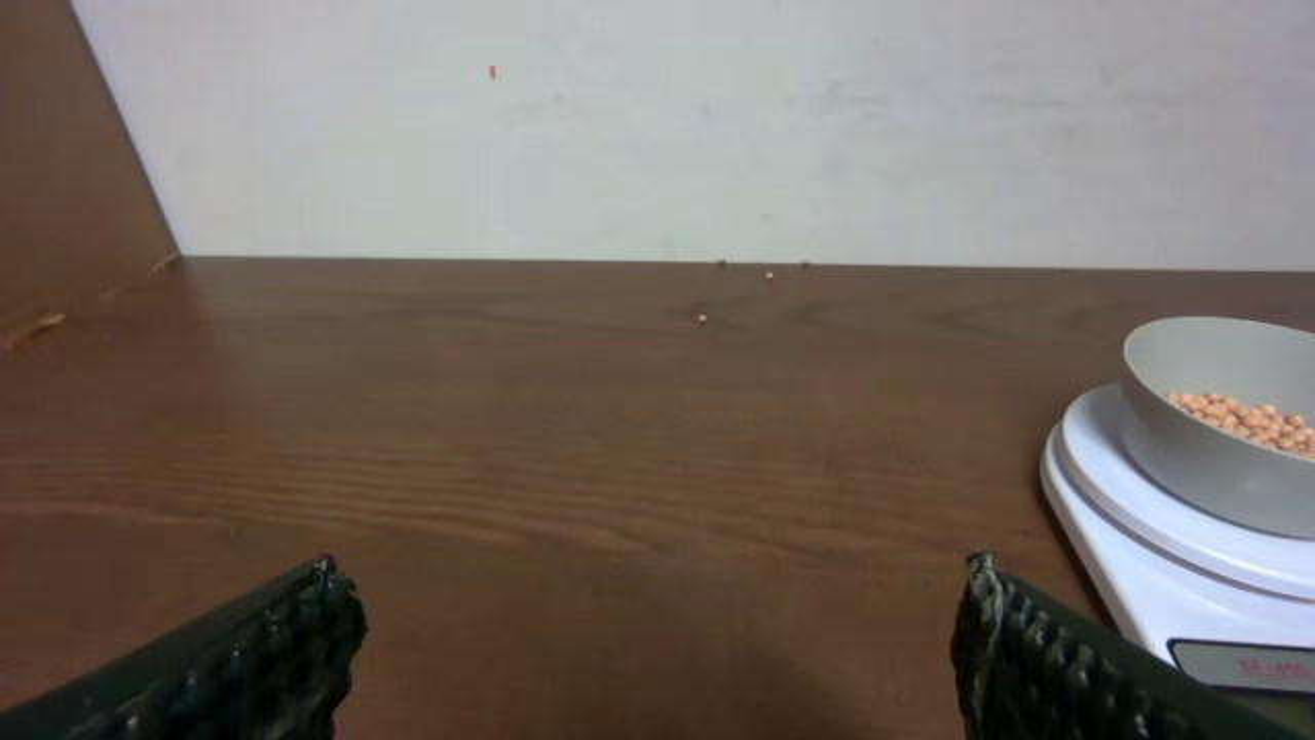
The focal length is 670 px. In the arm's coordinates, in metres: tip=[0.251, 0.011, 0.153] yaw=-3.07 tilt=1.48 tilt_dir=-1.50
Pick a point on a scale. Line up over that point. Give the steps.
Scale: at (1203, 578)
Going straight down, the gripper lands: below the image
Offset right in the image: about 0.214 m
Offset up in the image: about 0.121 m
Image right, in the arm's axes = (cos(yaw), sin(yaw)) = (cos(-3.07), sin(-3.07)) = (-0.997, -0.072)
Image up, in the arm's axes = (-sin(yaw), cos(yaw)) = (0.072, -0.997)
Move = offset right * image right + offset up * image up = 0.214 * (-0.997, -0.072) + 0.121 * (0.072, -0.997) = (-0.205, -0.136) m
Goal = tip + move = (0.251, 0.011) + (-0.205, -0.136) = (0.046, -0.125) m
Distance to move = sqrt((-0.205)^2 + (-0.136)^2) = 0.246 m
Lined up before the move (within 0.02 m)? 0.246 >= 0.02, so no
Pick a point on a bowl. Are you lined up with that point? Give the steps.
Bowl: at (1194, 356)
Going straight down, the gripper lands: below the image
Offset right in the image: about 0.264 m
Offset up in the image: about 0.223 m
Image right, in the arm's axes = (cos(yaw), sin(yaw)) = (cos(-3.07), sin(-3.07)) = (-0.997, -0.072)
Image up, in the arm's axes = (-sin(yaw), cos(yaw)) = (0.072, -0.997)
Move = offset right * image right + offset up * image up = 0.264 * (-0.997, -0.072) + 0.223 * (0.072, -0.997) = (-0.247, -0.241) m
Goal = tip + move = (0.251, 0.011) + (-0.247, -0.241) = (0.004, -0.230) m
Distance to move = sqrt((-0.247)^2 + (-0.241)^2) = 0.345 m
Lined up (within 0.02 m)? 0.345 >= 0.02, so no
